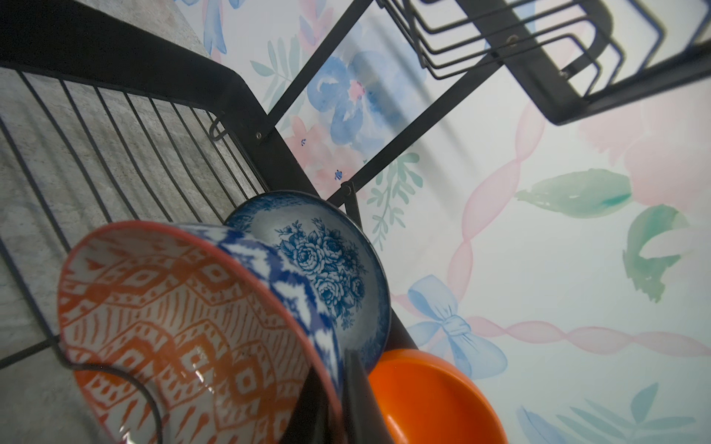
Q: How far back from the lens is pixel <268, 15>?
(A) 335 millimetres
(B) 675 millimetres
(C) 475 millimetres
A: A
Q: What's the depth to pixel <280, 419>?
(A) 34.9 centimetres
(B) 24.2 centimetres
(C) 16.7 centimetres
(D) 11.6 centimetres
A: D
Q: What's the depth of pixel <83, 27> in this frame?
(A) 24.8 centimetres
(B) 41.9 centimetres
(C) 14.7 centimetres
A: C
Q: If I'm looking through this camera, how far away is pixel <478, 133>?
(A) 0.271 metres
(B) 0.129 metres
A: A
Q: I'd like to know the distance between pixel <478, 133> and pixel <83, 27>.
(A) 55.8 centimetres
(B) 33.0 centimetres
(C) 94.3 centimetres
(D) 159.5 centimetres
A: B
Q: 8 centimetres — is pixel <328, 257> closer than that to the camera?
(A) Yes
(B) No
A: B
